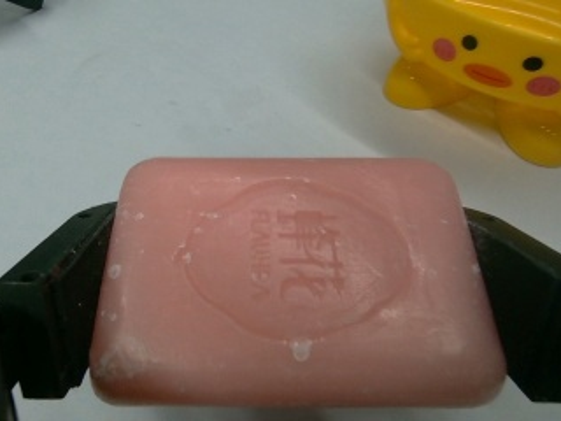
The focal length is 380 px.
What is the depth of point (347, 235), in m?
0.076
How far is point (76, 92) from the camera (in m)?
0.215
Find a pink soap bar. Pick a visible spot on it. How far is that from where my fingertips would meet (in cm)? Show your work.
Where the fingertips would meet: at (278, 232), depth ≈ 11.2 cm
Pink soap bar: at (293, 293), depth ≈ 7.0 cm
Ahead = object depth − fingertip depth = 7.0 − 11.2 = -4.2 cm
Right of the fingertips ≈ 0.0 cm
Down from the fingertips ≈ 0.9 cm
Straight-line distance = √(ahead² + right² + down²) = √((-4.2)² + 0.0² + 0.9²) = 4.3 cm
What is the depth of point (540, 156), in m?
0.158
